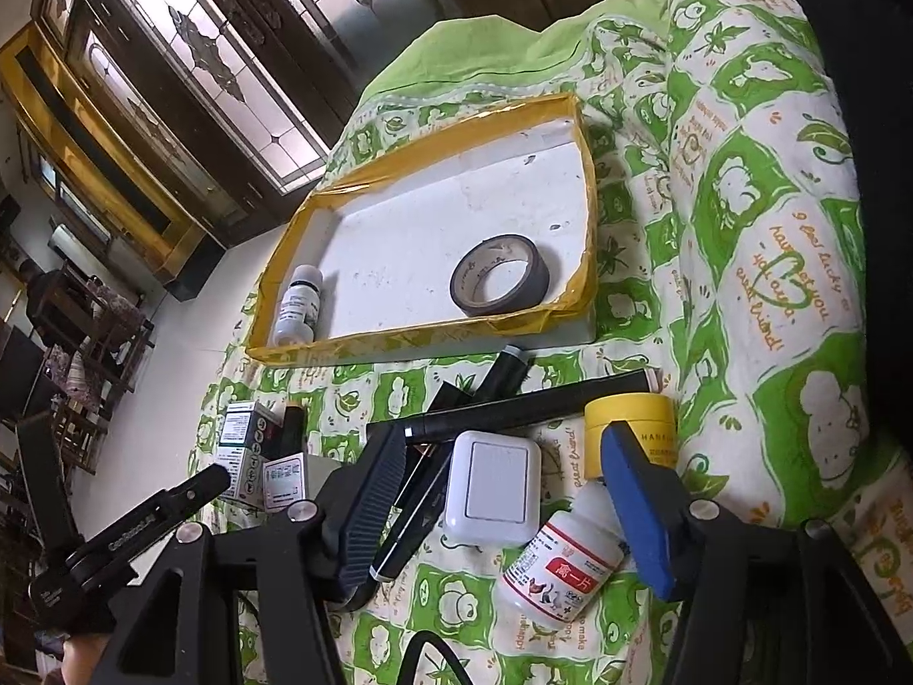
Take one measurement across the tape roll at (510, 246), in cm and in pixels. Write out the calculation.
True size ≈ 6.1 cm
Edges: (450, 286), (546, 264)
Size in the image = √((546 - 450)² + (286 - 264)²) = 98 px
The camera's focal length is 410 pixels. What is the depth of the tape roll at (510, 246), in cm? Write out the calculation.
Depth = focal length × true size / size in the image = 410 × 6.1 / 98 = 25.5 cm
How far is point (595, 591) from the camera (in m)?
0.134
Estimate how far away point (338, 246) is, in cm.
38.3
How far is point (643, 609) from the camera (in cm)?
13.0
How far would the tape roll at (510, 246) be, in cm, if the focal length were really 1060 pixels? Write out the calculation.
Depth = focal length × true size / size in the image = 1060 × 6.1 / 98 = 66.0 cm
